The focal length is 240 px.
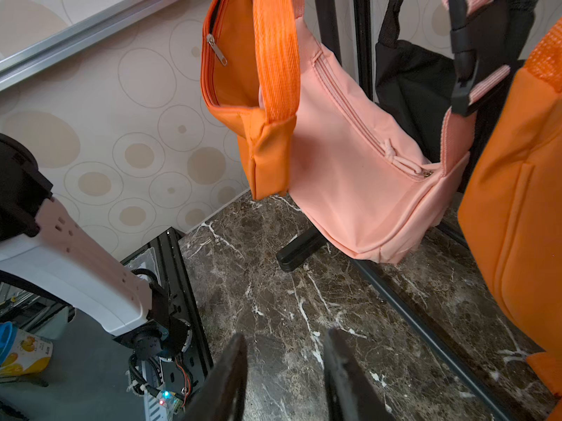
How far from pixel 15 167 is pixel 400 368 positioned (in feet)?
1.665

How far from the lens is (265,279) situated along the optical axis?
494mm

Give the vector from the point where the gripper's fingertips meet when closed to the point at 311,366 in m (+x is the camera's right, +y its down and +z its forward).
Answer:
(0.046, 0.182, 0.282)

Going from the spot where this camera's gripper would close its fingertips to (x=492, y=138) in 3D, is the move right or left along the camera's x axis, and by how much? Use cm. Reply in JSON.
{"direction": "right", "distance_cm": 12.3}

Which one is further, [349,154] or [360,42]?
[360,42]

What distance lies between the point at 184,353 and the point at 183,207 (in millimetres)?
356

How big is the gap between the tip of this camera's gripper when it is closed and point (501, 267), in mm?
156

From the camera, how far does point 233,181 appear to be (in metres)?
0.712

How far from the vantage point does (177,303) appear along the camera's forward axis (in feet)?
1.698

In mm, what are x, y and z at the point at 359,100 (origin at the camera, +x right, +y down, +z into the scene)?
(91, -119, 270)

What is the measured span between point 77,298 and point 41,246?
0.304 ft

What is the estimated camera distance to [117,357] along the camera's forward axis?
492 millimetres

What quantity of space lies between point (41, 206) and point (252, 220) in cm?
40.2

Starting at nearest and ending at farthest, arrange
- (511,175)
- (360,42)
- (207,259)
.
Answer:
(511,175)
(207,259)
(360,42)

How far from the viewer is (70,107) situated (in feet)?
1.461

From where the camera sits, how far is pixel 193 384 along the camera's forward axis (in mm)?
410

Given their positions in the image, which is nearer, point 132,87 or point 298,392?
point 298,392

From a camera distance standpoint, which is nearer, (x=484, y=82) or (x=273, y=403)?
(x=484, y=82)

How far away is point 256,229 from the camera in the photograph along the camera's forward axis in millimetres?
584

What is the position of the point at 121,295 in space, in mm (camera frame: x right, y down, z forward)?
(-222, 110, 330)

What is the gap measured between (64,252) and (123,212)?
14.76 inches

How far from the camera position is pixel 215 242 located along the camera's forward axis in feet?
1.974

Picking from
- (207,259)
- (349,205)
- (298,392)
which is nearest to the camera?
(349,205)

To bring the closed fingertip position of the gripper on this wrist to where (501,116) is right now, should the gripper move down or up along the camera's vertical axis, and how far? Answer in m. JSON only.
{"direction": "up", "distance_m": 0.100}

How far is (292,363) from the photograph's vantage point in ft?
1.274

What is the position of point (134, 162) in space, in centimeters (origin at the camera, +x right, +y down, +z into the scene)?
(-33.9, -10.3, 54.9)

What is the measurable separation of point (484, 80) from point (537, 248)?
0.104 m
